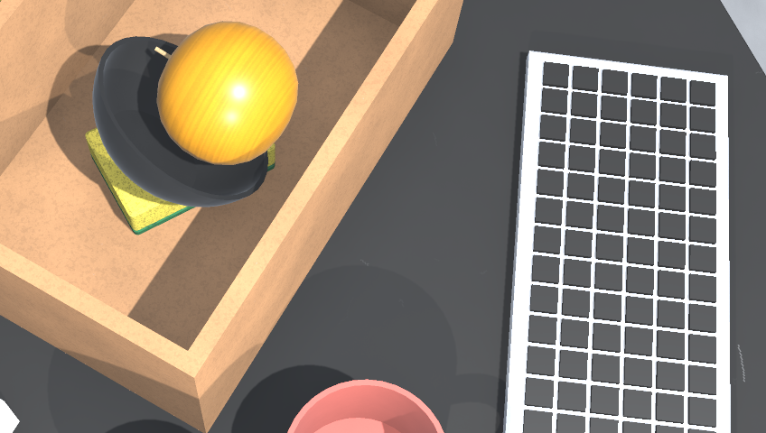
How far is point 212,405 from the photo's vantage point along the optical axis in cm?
70.1

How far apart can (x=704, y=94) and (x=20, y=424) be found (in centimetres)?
46.3

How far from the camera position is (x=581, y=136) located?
0.80 m

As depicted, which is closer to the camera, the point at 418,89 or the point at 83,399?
the point at 83,399

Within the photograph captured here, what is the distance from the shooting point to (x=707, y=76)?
0.83 meters

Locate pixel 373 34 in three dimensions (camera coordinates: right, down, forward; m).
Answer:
(-0.006, -0.118, 0.835)

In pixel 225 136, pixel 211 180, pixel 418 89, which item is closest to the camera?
pixel 225 136

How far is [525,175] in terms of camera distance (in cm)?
79.2

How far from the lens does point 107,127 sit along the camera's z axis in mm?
673

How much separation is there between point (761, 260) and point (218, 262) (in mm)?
334

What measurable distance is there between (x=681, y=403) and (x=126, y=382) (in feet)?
1.04

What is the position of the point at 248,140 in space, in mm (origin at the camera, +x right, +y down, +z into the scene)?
(-72, -41, 695)

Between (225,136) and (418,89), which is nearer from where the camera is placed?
(225,136)

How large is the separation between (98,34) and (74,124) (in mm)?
59

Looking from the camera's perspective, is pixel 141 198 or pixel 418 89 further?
pixel 418 89

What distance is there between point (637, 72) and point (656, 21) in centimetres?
5.4

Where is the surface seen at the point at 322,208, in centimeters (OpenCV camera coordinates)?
(-3.3, -0.4, 70.9)

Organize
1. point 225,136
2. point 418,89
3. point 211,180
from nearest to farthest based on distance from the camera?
point 225,136 < point 211,180 < point 418,89

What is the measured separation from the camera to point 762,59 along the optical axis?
3.784 feet

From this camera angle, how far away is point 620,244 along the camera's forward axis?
2.545ft

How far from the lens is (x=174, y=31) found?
0.82 metres

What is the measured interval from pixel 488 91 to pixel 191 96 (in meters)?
0.22

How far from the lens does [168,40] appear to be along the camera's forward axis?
82.1 cm
